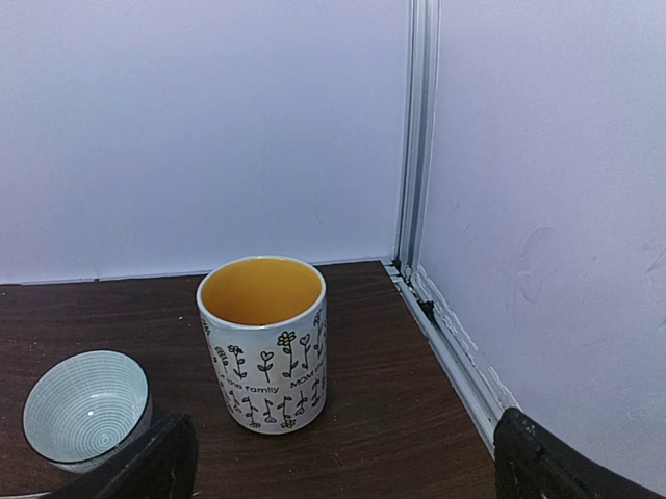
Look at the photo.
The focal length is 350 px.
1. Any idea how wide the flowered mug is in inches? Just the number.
3.1
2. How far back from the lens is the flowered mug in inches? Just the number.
10.9
